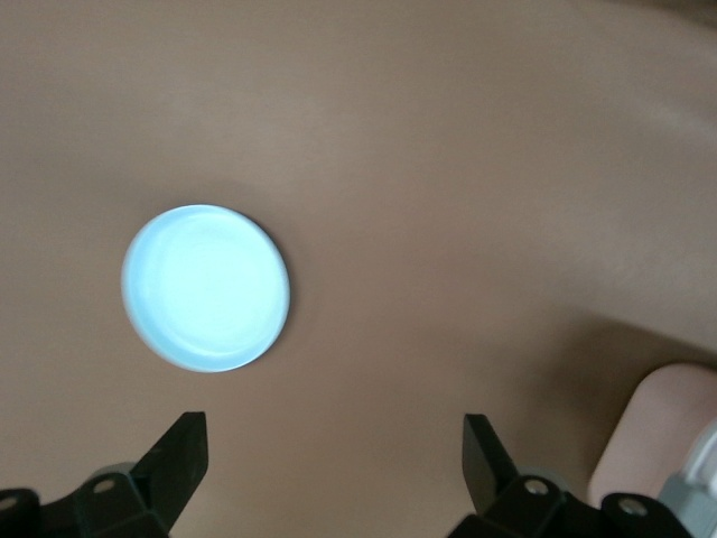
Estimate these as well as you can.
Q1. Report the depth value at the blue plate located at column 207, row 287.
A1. roughly 0.48 metres

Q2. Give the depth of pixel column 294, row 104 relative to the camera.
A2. roughly 0.45 metres

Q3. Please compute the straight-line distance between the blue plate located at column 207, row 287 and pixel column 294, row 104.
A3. roughly 0.22 metres

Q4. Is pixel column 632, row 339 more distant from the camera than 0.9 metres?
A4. no

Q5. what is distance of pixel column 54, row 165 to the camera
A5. roughly 0.48 metres

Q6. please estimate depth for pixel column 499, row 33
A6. roughly 0.41 metres

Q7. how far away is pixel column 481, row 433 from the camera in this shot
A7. roughly 0.13 metres

